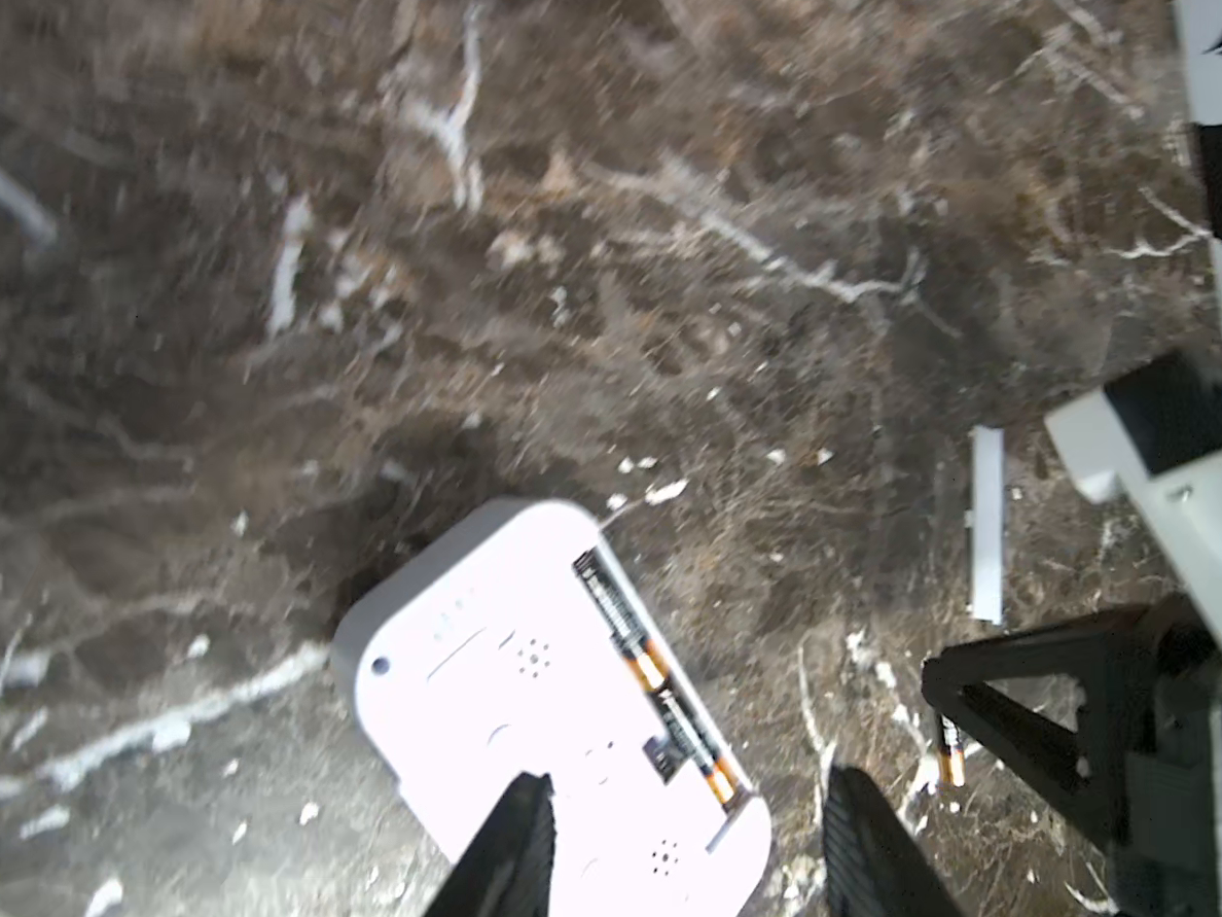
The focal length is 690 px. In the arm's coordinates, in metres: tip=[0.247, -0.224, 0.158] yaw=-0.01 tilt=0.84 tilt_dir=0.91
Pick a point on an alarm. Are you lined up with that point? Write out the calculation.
Alarm: at (523, 696)
Spot straight below the gripper: (461, 675)
Gap right in the picture: about 0.016 m
Gap up in the picture: about -0.007 m
Picture right, in the arm's axes = (cos(yaw), sin(yaw)) = (cos(-0.01), sin(-0.01)) = (1.000, -0.010)
Picture up, in the arm's axes = (-sin(yaw), cos(yaw)) = (0.010, 1.000)
Move = gap right * picture right + gap up * picture up = 0.016 * (1.000, -0.010) + (-0.007) * (0.010, 1.000) = (0.016, -0.007) m
Goal = tip + move = (0.247, -0.224) + (0.016, -0.007) = (0.263, -0.231) m
Length of the move = sqrt(0.016^2 + (-0.007)^2) = 0.017 m
Lined up (within 0.02 m)? 0.017 < 0.02, so yes
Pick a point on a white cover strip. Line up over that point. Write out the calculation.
White cover strip: at (985, 524)
Spot straight below the gripper: (461, 675)
Gap right in the picture: about 0.291 m
Gap up in the picture: about 0.036 m
Picture right, in the arm's axes = (cos(yaw), sin(yaw)) = (cos(-0.01), sin(-0.01)) = (1.000, -0.010)
Picture up, in the arm's axes = (-sin(yaw), cos(yaw)) = (0.010, 1.000)
Move = gap right * picture right + gap up * picture up = 0.291 * (1.000, -0.010) + 0.036 * (0.010, 1.000) = (0.291, 0.033) m
Goal = tip + move = (0.247, -0.224) + (0.291, 0.033) = (0.538, -0.191) m
Length of the move = sqrt(0.291^2 + 0.033^2) = 0.293 m
Lined up already (within 0.02 m)? 0.293 >= 0.02, so no
